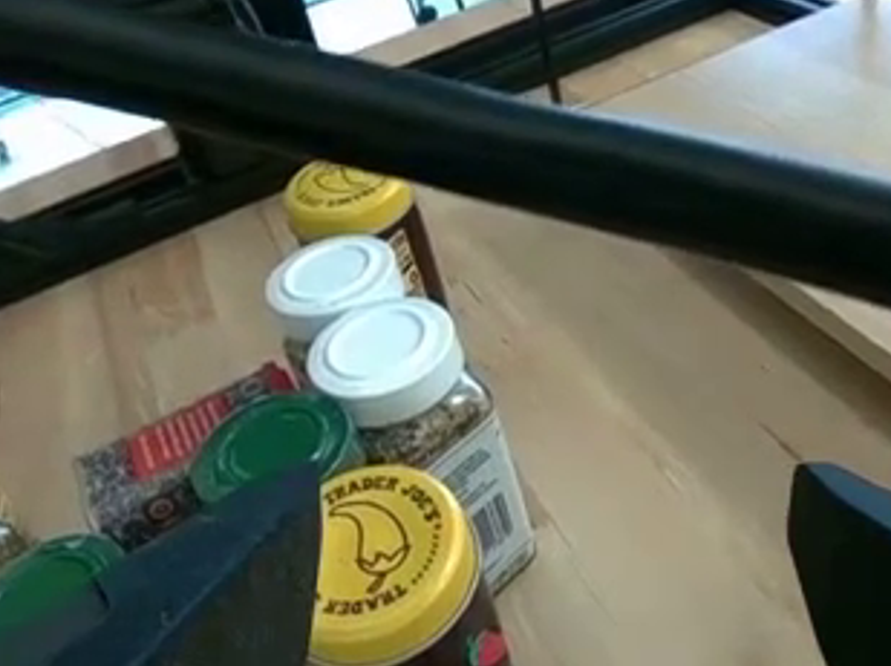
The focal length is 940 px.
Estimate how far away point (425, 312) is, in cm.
27.5
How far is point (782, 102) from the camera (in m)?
0.452
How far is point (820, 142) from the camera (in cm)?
41.8
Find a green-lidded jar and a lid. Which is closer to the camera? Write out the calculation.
Green-lidded jar: pixel (286, 433), depth ~ 24.8 cm
Lid: pixel (402, 563), depth ~ 20.4 cm
Depths: 20.4 < 24.8
Closer: lid
